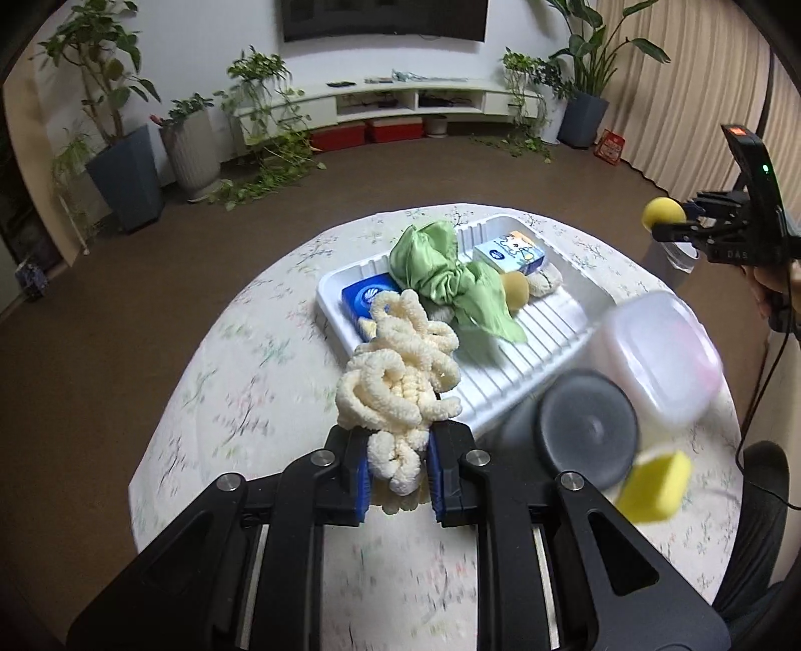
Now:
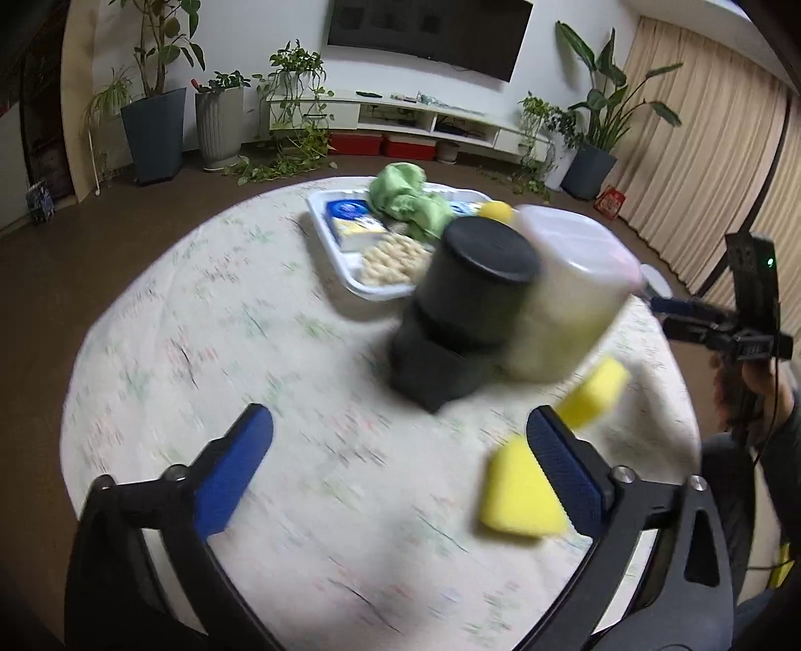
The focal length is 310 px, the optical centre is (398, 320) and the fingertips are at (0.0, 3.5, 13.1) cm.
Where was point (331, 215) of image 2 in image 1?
[352, 313]
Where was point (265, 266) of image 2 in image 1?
[294, 401]
